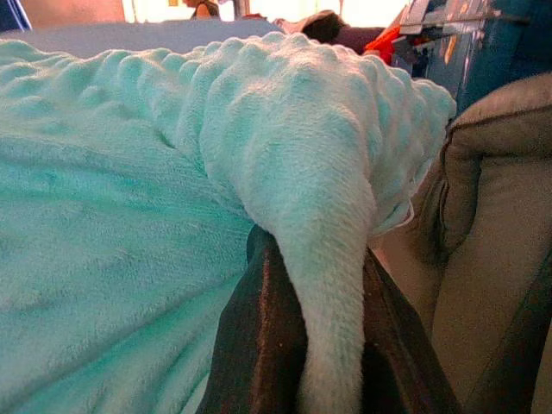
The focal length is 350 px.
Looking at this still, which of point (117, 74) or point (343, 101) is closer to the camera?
point (343, 101)

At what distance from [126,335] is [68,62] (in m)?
0.130

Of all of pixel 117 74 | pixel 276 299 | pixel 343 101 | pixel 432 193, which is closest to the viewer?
pixel 276 299

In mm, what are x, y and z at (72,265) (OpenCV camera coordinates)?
(-56, 17, 98)

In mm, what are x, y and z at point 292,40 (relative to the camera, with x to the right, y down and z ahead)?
(7, -65, 139)

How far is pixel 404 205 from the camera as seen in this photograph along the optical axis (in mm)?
142

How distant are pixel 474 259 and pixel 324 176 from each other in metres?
0.566

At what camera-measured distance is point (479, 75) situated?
579 mm

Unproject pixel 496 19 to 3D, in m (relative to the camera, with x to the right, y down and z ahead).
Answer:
(0.342, -0.286, 0.541)

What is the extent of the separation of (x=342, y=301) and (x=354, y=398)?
15mm

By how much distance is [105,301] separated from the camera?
0.095 m

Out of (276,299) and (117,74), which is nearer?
(276,299)

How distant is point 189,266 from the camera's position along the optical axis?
10.1 centimetres

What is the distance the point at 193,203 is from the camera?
0.106 meters

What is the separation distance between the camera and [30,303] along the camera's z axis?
0.308ft

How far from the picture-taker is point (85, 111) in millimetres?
127

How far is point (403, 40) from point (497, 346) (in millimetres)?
745

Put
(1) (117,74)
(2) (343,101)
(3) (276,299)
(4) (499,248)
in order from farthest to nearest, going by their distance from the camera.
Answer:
(4) (499,248) → (1) (117,74) → (2) (343,101) → (3) (276,299)

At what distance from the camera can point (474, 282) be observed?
0.534 meters

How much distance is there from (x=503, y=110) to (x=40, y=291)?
1.620ft

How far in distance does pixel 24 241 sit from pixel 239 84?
3.03 inches

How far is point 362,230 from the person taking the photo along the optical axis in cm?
6.4

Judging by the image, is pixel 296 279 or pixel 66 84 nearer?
pixel 296 279
